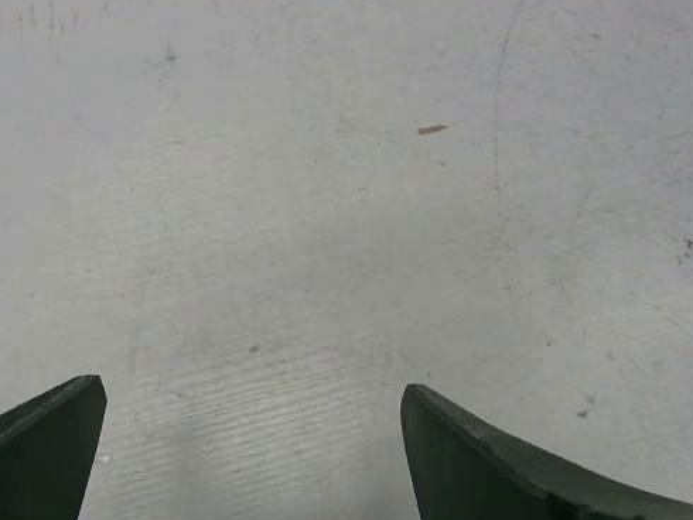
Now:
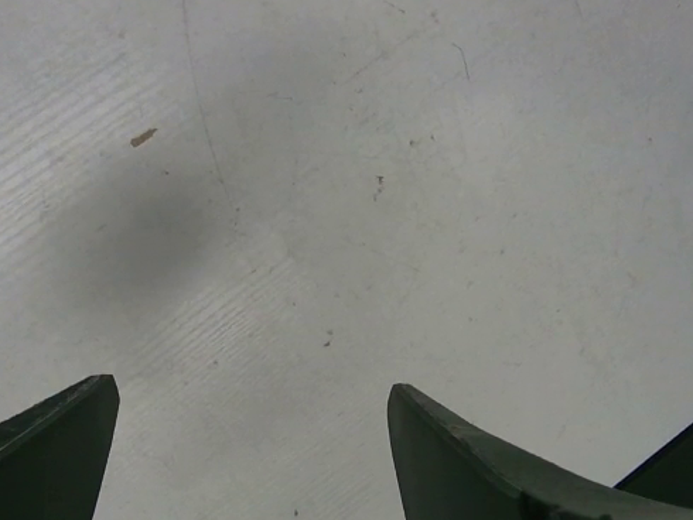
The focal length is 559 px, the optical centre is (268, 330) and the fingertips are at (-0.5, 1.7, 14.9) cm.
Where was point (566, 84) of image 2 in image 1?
out of view
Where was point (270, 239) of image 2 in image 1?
[537, 261]
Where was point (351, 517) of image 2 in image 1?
out of view
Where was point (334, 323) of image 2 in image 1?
[598, 390]
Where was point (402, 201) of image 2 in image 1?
out of view
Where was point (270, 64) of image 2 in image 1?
[577, 107]
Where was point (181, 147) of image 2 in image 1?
[465, 148]
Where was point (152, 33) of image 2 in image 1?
[469, 58]
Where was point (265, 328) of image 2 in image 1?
[504, 358]
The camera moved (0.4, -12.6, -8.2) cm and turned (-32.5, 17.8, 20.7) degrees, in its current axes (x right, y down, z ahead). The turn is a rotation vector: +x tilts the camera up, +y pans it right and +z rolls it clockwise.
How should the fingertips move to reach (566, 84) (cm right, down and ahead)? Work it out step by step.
In image 1: out of view, so can't triangulate
Depth ≈ 28.2 cm
Right of the camera ≈ 15.3 cm
Down from the camera ≈ -12.6 cm
Offset = (right, down, depth) - fingertips = (15.3, -12.6, 28.2) - (-0.5, 1.7, 14.9) = (15.8, -14.3, 13.3) cm
Would closing now pinch that exact spot? no
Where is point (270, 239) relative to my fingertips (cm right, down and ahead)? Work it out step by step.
In image 1: (537, 261)
Lens distortion: small
Corrected for the turn = (537, 261) rotated by (32.5, -17.8, -20.7) degrees = (280, -188)
Shift in y = -188 - 239 = -427 px
Pixels from centre = -188 - 330 = -518 px
Depth = (focal length * move down - pixels from centre * move ahead) / shift = (559 * (-12.6) - (-518) * (-8.2)) / (-427) = (-7043.4 - 4247.6) / (-427) = -11291 / (-427) = 26.4 cm
Right of the camera = (x - centre x) * depth / focal length = (270 - 268) * 26.4 / 559 = 0.1 cm
Down from the camera = (y - centre y) * depth / focal length = (239 - 330) * 26.4 / 559 = -4.3 cm
Offset = (right, down, depth) - fingertips = (0.1, -4.3, 26.4) - (-0.5, 1.7, 14.9) = (0.6, -6.0, 11.5) cm
Would closing now pinch that exact spot? no
